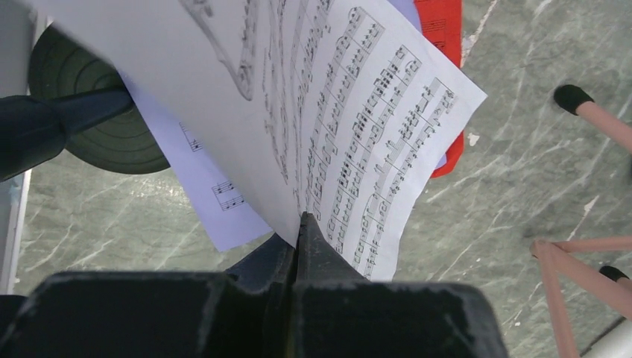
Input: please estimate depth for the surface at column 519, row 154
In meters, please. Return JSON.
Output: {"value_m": 0.304}
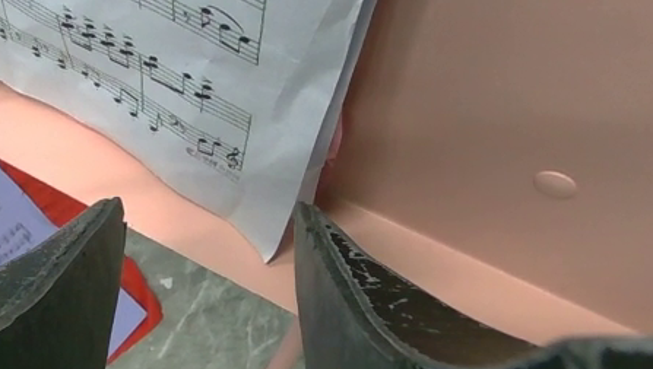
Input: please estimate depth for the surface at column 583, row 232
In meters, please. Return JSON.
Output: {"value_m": 0.148}
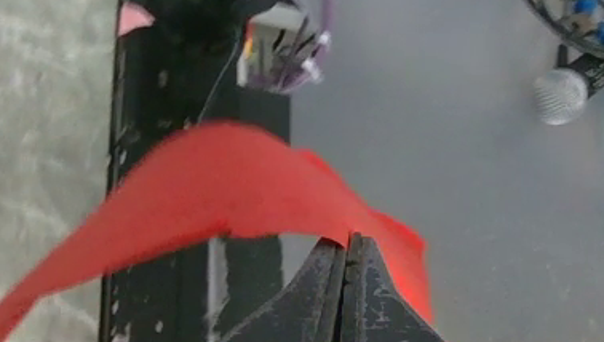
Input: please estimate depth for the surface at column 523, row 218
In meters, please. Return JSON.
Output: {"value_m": 0.611}
